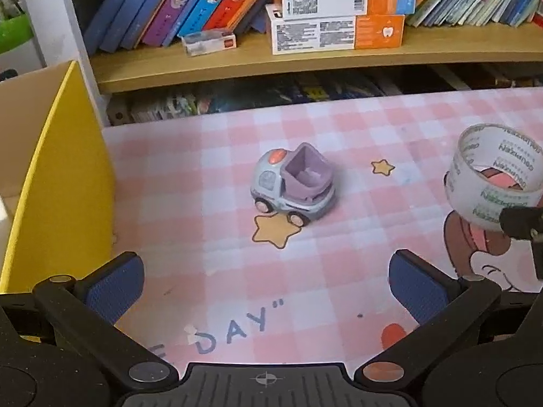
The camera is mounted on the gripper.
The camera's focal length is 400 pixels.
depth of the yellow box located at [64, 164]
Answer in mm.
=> 215
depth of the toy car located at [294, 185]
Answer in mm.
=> 273
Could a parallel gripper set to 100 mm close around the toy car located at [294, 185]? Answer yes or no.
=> yes
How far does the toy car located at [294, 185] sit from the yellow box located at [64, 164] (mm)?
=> 151
